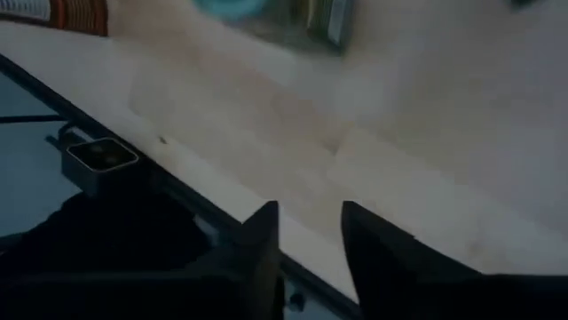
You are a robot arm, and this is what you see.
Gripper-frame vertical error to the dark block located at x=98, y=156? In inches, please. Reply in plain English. Go 1in down.
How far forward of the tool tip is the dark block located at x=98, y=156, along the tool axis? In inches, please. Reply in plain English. About 5in.
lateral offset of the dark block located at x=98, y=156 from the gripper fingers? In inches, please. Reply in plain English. Should be 7in to the left.
